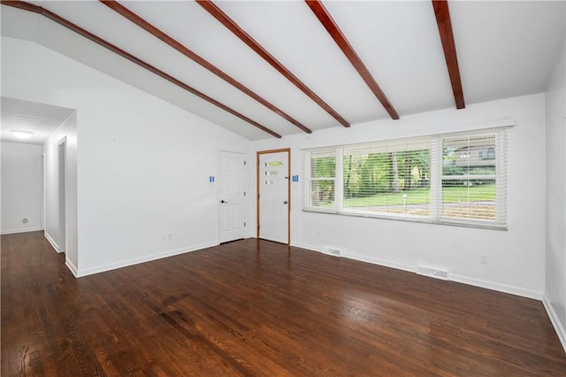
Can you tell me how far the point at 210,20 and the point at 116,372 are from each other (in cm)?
316

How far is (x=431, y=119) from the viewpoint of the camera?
3602 millimetres

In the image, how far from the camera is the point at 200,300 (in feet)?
9.46

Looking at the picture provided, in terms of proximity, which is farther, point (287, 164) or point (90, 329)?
point (287, 164)

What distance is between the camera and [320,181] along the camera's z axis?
5.00m

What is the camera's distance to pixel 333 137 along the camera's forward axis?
4.69 meters

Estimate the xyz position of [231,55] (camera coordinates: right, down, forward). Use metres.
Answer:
(-0.62, -1.60, 2.93)

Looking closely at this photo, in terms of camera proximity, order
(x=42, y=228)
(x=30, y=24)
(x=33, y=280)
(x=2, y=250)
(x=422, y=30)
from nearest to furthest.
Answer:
(x=422, y=30) < (x=30, y=24) < (x=33, y=280) < (x=2, y=250) < (x=42, y=228)

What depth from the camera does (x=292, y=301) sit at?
9.39 ft

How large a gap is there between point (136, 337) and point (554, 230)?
4168 mm

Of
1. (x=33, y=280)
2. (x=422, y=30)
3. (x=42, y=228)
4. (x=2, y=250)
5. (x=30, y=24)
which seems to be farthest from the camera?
(x=42, y=228)

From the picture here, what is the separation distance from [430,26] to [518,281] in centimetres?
315

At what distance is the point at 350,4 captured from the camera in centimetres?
208

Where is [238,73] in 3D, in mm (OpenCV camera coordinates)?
(-595, -1537, 3250)

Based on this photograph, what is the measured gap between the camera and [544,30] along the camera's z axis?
2062mm

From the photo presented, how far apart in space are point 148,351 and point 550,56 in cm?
450

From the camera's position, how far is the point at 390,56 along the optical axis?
103 inches

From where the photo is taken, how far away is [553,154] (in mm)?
2520

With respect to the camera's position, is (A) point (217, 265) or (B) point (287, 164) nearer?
(A) point (217, 265)

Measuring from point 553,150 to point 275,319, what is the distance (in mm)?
3352

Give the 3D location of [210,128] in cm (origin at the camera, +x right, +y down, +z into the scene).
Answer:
(-157, -128, 525)

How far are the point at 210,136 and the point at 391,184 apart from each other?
147 inches

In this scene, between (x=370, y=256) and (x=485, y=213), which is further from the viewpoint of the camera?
(x=370, y=256)
